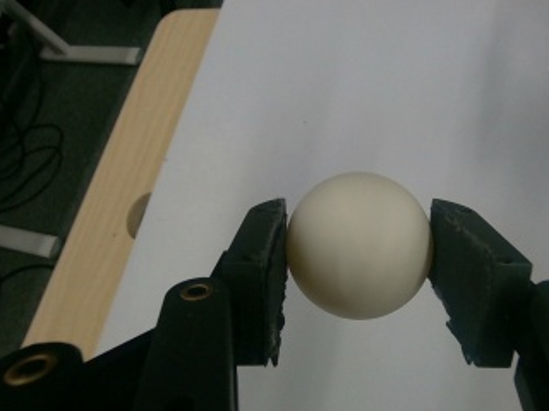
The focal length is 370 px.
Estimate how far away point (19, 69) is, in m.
1.531
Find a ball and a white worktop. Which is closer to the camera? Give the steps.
Ball: pixel (357, 245), depth ≈ 7.9 cm
White worktop: pixel (443, 103), depth ≈ 29.7 cm
Comparison: 7.9 < 29.7
Answer: ball
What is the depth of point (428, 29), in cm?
32.1
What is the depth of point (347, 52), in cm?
33.3
